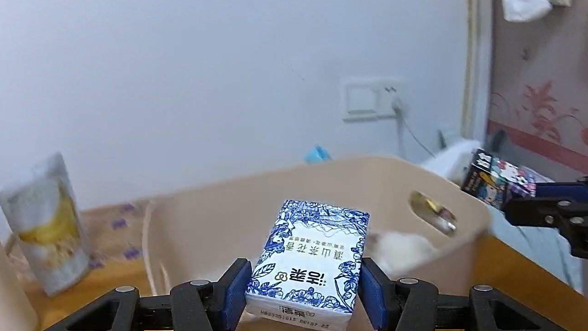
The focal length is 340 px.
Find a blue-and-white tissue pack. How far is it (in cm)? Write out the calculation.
Position in the image: (308, 265)
Opposite edges: (261, 255), (359, 274)
Apparent size = √((359 - 261)² + (274 - 255)²) = 100 px
Physical size ≈ 4.2 cm
Distance from the camera = focal length · physical size / apparent size = 340 · 4.2 / 100 = 14.3 cm
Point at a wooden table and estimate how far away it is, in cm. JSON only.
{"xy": [535, 297], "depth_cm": 31.9}
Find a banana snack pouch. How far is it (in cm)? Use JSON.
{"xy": [47, 223], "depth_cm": 33.1}
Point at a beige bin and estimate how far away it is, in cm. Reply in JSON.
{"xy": [398, 182], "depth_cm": 40.8}
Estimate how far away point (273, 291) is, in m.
0.128
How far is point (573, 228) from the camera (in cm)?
13.0
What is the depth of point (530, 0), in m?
0.503
